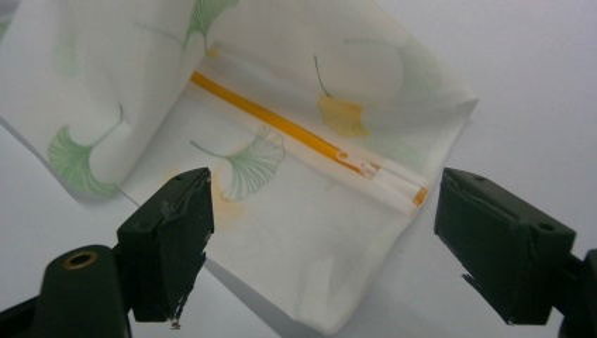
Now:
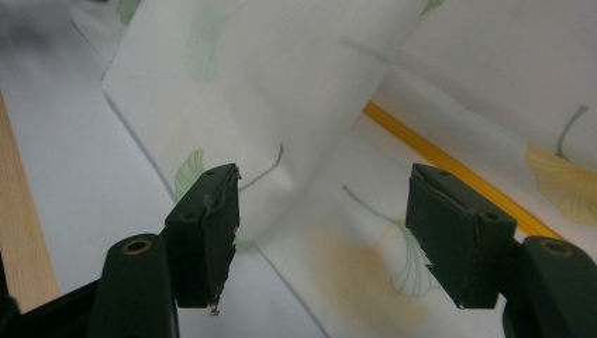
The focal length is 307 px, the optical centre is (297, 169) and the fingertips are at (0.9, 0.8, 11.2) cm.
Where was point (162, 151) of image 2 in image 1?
[35, 134]
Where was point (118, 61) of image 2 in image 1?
out of view
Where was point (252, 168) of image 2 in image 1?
[104, 126]
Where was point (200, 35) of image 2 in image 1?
[63, 44]
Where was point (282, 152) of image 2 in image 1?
[122, 110]
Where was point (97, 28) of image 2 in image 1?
out of view
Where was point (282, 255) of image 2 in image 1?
[143, 195]
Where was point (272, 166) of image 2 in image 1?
[118, 123]
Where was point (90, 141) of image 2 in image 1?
out of view
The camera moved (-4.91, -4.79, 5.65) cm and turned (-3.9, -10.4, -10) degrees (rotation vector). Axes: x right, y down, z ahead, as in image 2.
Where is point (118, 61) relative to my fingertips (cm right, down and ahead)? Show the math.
Match in image 1: out of view, so can't triangulate
Estimated depth ≈ 19.5 cm
Right of the camera ≈ -11.5 cm
Down from the camera ≈ -7.0 cm
Offset = (right, down, depth) − fingertips = (-11.5, -7.0, 19.5) − (0.9, 0.8, 11.2) = (-12.4, -7.8, 8.3) cm
Between the fingers? no
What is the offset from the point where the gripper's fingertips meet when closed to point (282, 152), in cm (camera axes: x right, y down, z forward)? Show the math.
Match in image 1: (122, 110)
Lens distortion: small
Without the rotation = (122, 110) rotated by (3.9, 10.4, 10) degrees = (200, 70)
Parallax in x = 200 − 282 = -82 px
Pixels from centre = 200 − 297 = -97 px
Depth = (focal length × move right − pixels from centre × move ahead) ÷ parallax = (307 × (-4.91) − (-97) × 5.65) ÷ (-82) = (-1507.37 − (-548.05)) ÷ (-82) = -959.32 ÷ (-82) = 11.7 cm
Right of the camera = (x − centre x) × depth ÷ focal length = (282 − 297) × 11.7 ÷ 307 = -0.6 cm
Down from the camera = (y − centre y) × depth ÷ focal length = (152 − 169) × 11.7 ÷ 307 = -0.6 cm
Offset = (right, down, depth) − fingertips = (-0.6, -0.6, 11.7) − (0.9, 0.8, 11.2) = (-1.5, -1.4, 0.5) cm
Between the fingers? maybe
